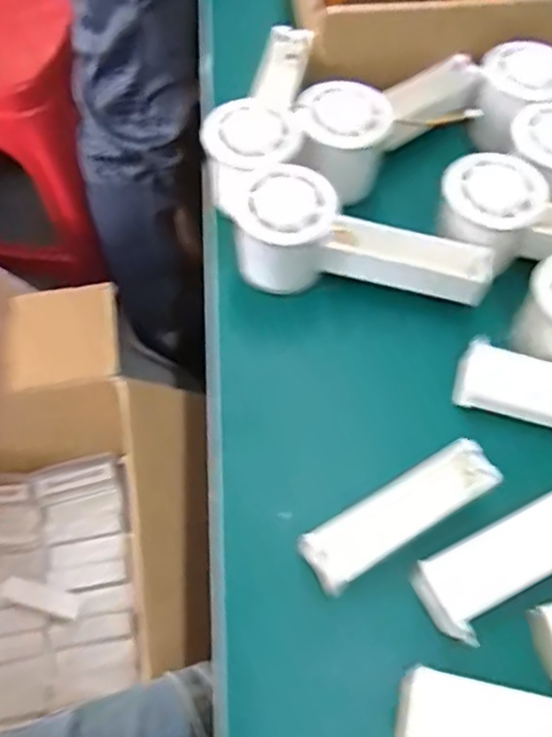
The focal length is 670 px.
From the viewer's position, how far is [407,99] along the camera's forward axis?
18.19 inches

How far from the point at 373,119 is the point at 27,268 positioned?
0.977 meters

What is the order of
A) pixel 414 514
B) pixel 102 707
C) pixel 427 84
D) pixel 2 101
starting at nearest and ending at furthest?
pixel 414 514 < pixel 427 84 < pixel 102 707 < pixel 2 101

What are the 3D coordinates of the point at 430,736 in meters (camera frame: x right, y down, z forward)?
(0.068, 0.162, 0.292)

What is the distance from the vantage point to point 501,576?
0.326 m

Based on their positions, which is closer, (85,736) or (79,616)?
(85,736)

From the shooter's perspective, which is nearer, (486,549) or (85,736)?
(486,549)

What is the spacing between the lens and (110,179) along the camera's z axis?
95.5 cm

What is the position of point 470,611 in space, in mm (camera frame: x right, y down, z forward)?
(94, 117, 319)

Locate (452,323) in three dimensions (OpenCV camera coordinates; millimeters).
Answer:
(109, -28, 415)

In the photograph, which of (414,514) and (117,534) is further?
(117,534)

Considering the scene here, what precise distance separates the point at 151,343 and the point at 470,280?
2.929 ft

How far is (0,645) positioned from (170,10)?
78.3 centimetres

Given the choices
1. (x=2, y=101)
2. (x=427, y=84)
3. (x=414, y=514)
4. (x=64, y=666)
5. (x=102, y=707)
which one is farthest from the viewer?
(x=2, y=101)

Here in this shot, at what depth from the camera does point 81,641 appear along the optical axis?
829 millimetres

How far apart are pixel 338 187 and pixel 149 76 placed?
0.519 metres

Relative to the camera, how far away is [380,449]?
1.374ft

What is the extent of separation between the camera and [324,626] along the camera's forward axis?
348mm

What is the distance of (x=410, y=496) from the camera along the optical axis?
33.3 centimetres

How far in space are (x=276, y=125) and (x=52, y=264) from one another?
90.1 centimetres

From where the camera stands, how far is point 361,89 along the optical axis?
42.8cm

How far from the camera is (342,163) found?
42.5cm

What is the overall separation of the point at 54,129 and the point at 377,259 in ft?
2.552
